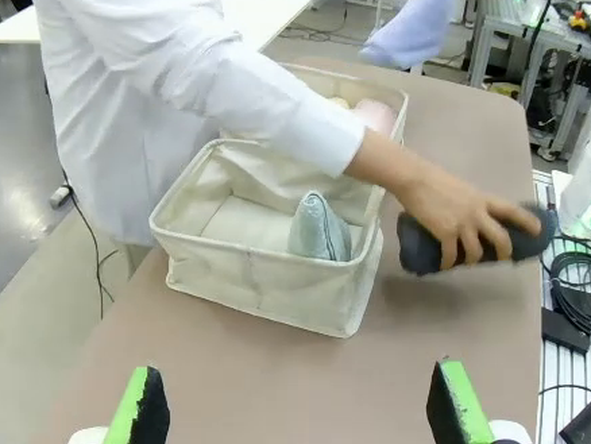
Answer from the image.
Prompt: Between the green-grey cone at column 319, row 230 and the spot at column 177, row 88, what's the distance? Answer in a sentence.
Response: distance from the green-grey cone at column 319, row 230 to the spot at column 177, row 88 is roughly 22.3 cm

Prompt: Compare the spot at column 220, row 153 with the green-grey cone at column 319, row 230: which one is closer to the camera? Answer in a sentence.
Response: Of the spot at column 220, row 153 and the green-grey cone at column 319, row 230, the shallower in depth is the green-grey cone at column 319, row 230.

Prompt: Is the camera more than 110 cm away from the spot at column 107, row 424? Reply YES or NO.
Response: NO

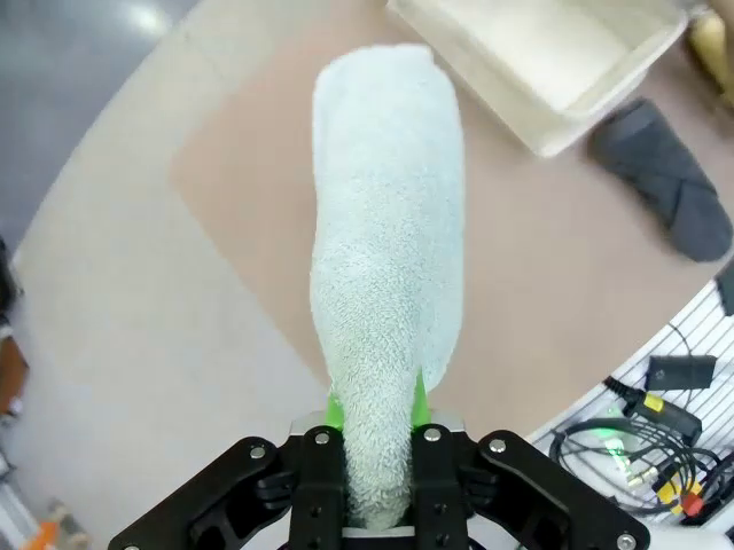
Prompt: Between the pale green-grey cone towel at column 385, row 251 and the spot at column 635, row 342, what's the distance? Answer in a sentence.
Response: distance from the pale green-grey cone towel at column 385, row 251 to the spot at column 635, row 342 is roughly 45.1 cm

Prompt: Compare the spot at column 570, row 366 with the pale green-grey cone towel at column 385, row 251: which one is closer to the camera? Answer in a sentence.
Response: Of the spot at column 570, row 366 and the pale green-grey cone towel at column 385, row 251, the shallower in depth is the pale green-grey cone towel at column 385, row 251.

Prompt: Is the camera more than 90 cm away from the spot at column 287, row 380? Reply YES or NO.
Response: YES

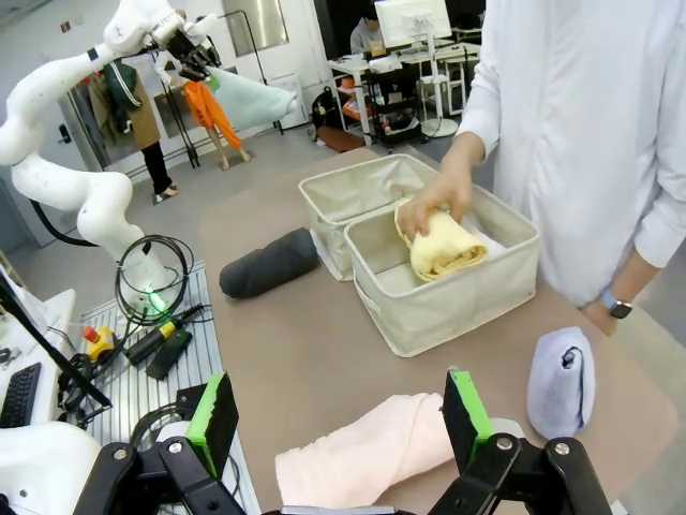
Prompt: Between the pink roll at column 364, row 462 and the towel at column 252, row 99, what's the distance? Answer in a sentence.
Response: distance from the pink roll at column 364, row 462 to the towel at column 252, row 99 is roughly 78.1 cm

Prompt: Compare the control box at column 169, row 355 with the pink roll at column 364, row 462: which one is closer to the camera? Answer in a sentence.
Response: Of the control box at column 169, row 355 and the pink roll at column 364, row 462, the shallower in depth is the pink roll.

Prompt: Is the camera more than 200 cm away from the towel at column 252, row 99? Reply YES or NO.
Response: NO

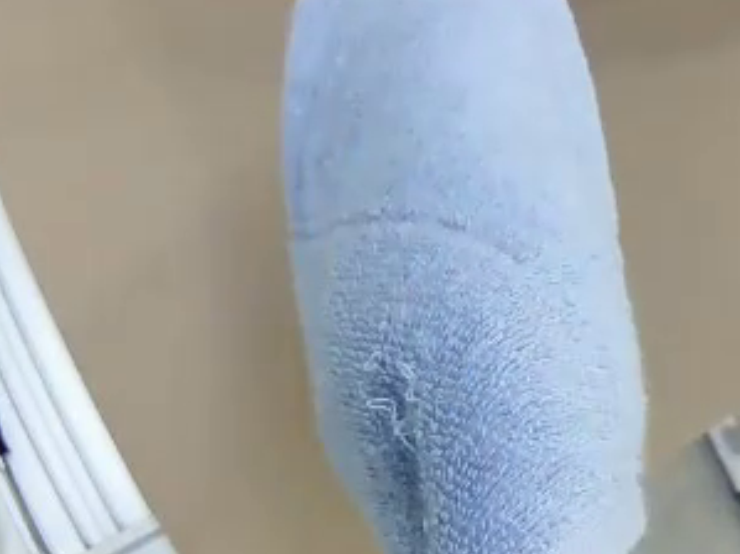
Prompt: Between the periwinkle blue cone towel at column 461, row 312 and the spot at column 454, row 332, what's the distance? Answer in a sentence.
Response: distance from the periwinkle blue cone towel at column 461, row 312 to the spot at column 454, row 332 is roughly 0.3 cm

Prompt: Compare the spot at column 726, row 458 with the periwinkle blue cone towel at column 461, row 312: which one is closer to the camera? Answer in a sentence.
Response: Of the spot at column 726, row 458 and the periwinkle blue cone towel at column 461, row 312, the shallower in depth is the periwinkle blue cone towel at column 461, row 312.

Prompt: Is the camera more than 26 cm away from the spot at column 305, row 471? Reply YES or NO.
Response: YES

